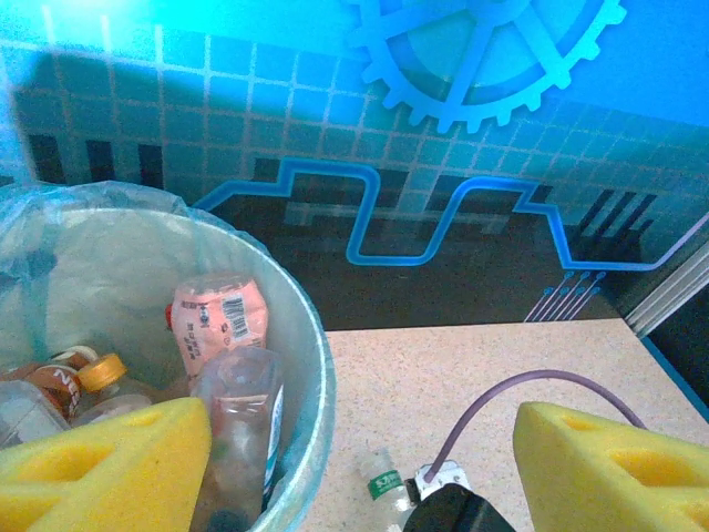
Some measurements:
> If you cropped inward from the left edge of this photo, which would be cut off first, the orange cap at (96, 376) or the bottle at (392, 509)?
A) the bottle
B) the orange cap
B) the orange cap
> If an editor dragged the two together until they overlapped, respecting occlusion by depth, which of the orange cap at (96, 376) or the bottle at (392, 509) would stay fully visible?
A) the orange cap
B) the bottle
A) the orange cap
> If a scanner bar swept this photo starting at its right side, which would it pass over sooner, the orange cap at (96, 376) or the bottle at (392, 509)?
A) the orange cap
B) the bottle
B) the bottle
